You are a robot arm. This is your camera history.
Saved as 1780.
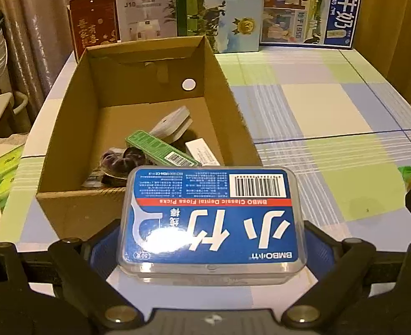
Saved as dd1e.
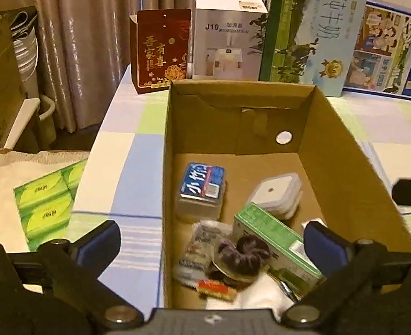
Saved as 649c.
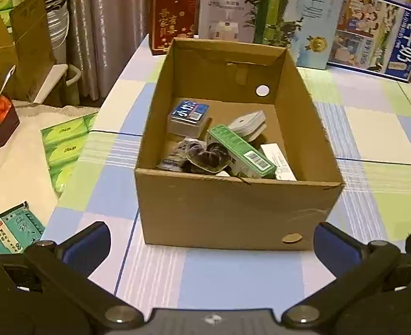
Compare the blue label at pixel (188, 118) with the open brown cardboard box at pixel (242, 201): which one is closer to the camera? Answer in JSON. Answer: {"value": "open brown cardboard box"}
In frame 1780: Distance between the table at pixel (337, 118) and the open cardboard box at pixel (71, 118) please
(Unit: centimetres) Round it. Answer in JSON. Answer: {"value_cm": 46}
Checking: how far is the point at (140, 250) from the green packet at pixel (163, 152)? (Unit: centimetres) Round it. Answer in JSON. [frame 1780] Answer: {"value_cm": 28}
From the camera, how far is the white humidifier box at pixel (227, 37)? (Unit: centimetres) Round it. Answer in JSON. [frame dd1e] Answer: {"value_cm": 55}
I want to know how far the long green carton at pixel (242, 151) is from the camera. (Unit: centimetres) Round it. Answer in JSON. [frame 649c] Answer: {"value_cm": 43}
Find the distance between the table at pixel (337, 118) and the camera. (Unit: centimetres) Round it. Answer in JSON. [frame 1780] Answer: {"value_cm": 55}
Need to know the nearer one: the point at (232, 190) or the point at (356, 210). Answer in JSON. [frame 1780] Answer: {"value": "point at (232, 190)"}
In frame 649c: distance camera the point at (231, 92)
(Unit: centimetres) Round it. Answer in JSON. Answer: {"value_cm": 60}
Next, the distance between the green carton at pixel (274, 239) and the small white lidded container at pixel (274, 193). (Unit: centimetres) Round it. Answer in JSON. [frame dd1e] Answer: {"value_cm": 8}
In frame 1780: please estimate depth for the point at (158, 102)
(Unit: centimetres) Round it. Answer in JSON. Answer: {"value_cm": 58}
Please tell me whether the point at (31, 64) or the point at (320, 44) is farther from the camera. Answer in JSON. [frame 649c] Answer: {"value": "point at (31, 64)"}
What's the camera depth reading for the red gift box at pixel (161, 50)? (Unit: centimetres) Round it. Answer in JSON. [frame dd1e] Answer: {"value_cm": 56}
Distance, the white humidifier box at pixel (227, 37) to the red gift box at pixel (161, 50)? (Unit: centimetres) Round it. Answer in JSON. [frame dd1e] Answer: {"value_cm": 13}
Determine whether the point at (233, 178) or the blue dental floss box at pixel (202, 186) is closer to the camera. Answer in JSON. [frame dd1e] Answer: {"value": "blue dental floss box at pixel (202, 186)"}
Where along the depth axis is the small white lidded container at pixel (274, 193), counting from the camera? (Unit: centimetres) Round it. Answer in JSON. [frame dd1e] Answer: {"value_cm": 38}
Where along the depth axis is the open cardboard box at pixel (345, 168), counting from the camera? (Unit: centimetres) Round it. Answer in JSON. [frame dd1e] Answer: {"value_cm": 35}
